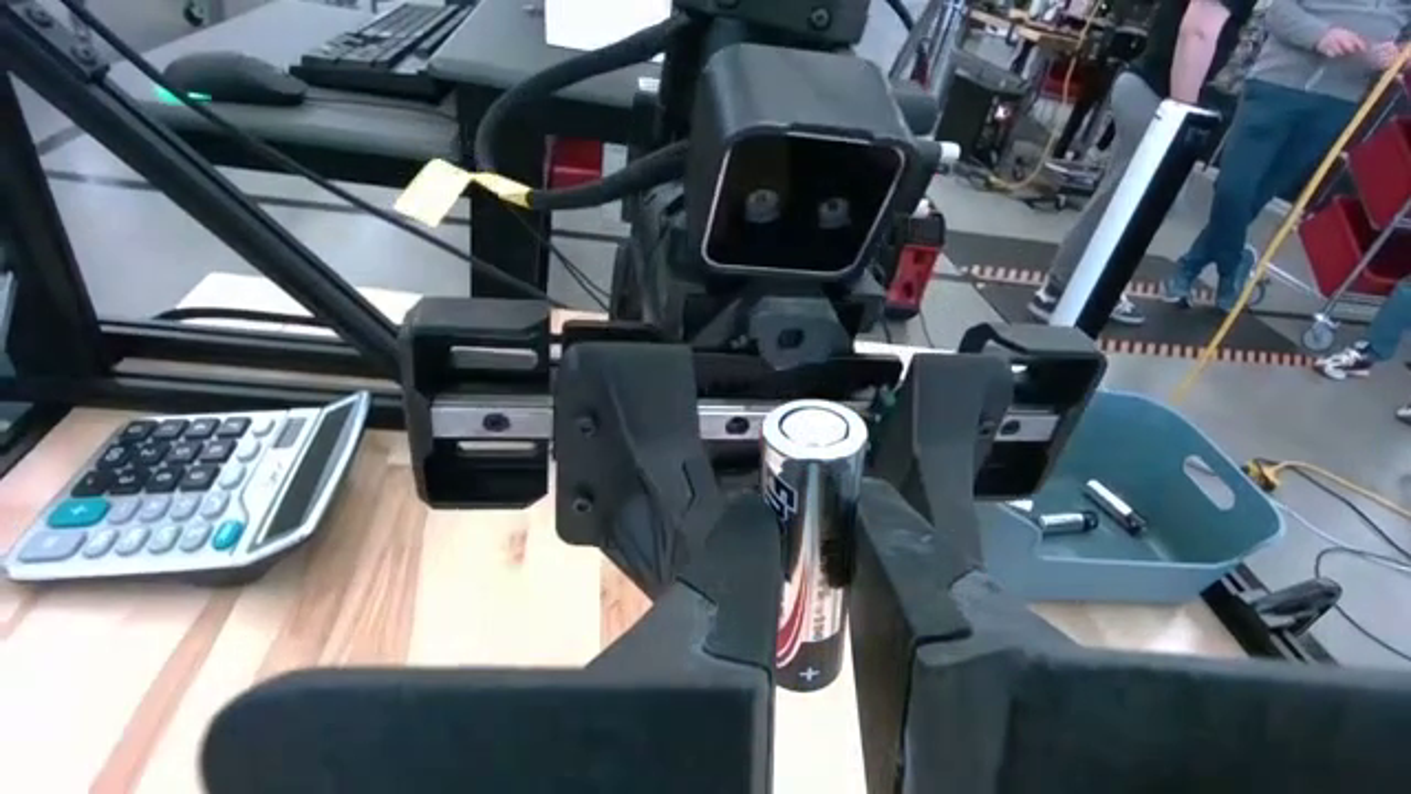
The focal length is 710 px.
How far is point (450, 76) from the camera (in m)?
0.693
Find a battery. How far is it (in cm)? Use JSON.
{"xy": [816, 428], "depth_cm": 9.7}
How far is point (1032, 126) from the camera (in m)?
4.496
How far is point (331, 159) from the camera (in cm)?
70.5
